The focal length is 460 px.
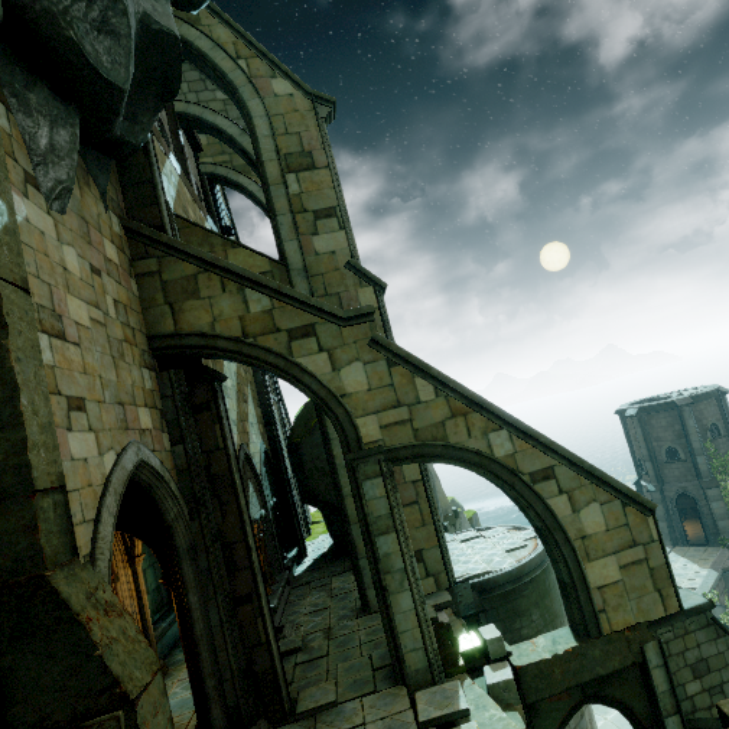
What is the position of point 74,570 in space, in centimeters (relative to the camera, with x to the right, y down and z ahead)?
(-322, 232, 540)

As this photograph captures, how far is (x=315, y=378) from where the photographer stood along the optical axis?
9625mm

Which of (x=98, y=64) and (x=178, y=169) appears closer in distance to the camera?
(x=98, y=64)

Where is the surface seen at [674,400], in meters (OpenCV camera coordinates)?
(21.04, 2.45, 29.53)

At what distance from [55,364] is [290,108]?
1220 centimetres

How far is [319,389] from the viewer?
31.5ft

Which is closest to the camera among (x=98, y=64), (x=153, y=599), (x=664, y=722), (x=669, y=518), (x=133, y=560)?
(x=98, y=64)

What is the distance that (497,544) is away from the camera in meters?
16.0

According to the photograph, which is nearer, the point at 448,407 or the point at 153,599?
the point at 448,407

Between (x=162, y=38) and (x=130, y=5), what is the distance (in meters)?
0.74

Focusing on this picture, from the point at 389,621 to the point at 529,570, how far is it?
6607 millimetres

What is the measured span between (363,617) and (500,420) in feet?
23.8

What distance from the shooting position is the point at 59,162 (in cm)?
720

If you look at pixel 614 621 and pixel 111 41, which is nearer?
pixel 111 41

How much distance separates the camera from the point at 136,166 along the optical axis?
1037 cm

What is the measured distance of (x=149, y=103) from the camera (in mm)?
9184

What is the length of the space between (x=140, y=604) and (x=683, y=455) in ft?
106

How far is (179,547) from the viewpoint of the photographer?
8851mm

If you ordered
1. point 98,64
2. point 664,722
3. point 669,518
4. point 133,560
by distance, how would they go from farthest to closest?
1. point 669,518
2. point 133,560
3. point 664,722
4. point 98,64

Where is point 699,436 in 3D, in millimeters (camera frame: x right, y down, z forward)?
(22384, 4824, 28935)

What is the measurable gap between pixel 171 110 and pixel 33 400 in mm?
17537

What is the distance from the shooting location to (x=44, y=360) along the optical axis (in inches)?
233

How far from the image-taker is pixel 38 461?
542 cm
